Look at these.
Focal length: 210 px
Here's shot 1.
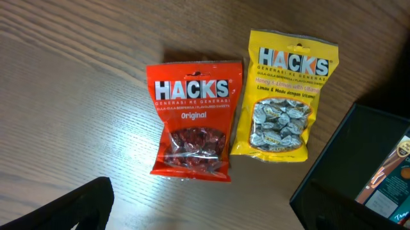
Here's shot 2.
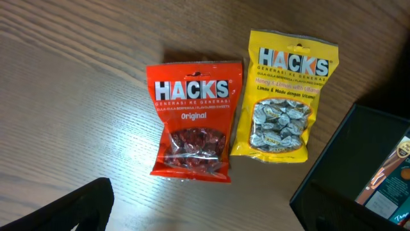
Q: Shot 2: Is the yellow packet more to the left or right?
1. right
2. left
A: 1
